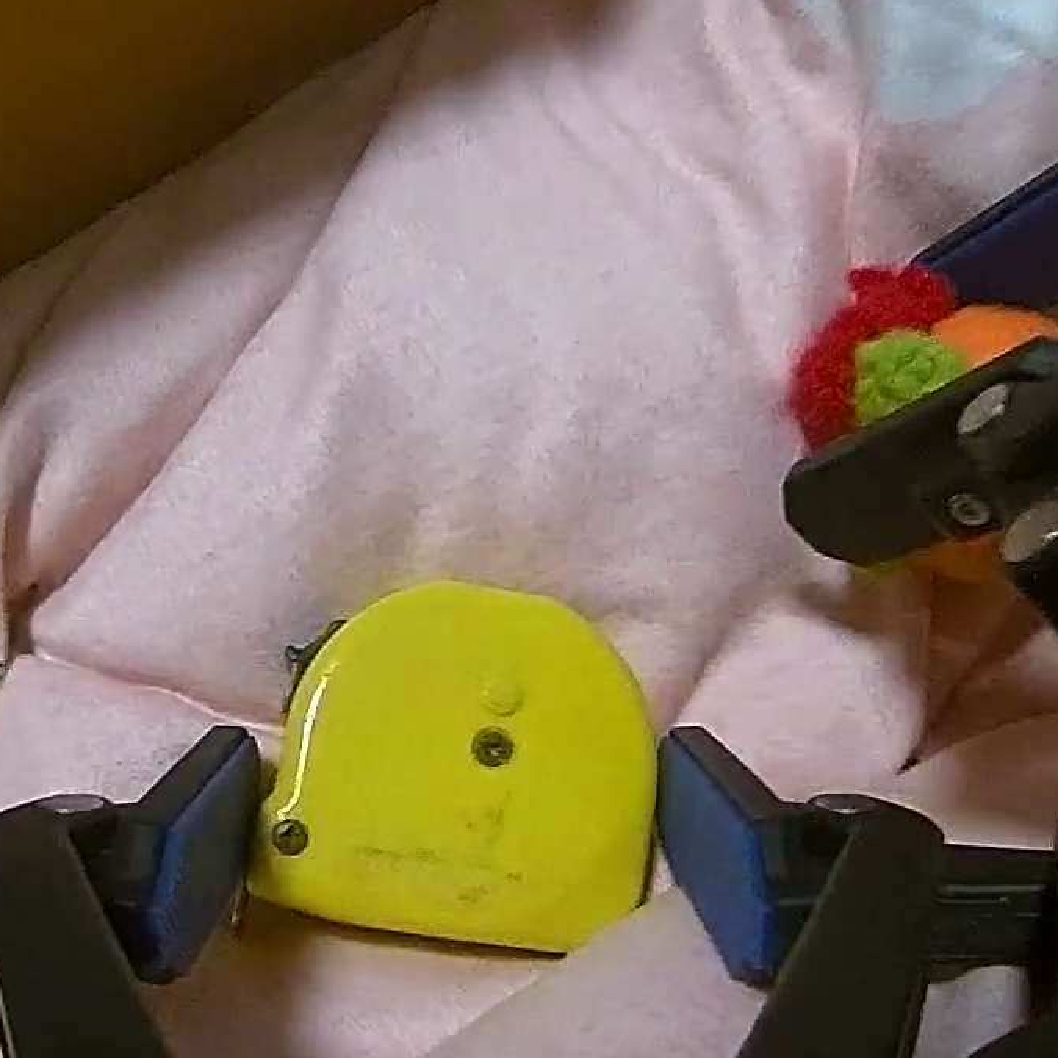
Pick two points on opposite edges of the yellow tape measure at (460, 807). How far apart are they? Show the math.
Physical size ≈ 4.3 cm
Edge pixels: (438, 942), (496, 589)
Size in the image = √((496 - 438)² + (942 - 589)²) = 358 px
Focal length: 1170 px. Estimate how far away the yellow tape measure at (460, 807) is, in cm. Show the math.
Depth = focal length · physical size / size in the image = 1170 · 4.3 / 358 = 14.1 cm
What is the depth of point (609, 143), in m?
0.190
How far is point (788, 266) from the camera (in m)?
0.177
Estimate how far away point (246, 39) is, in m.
0.180
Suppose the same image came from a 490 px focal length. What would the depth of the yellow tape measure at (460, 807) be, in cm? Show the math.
Depth = focal length · physical size / size in the image = 490 · 4.3 / 358 = 5.9 cm
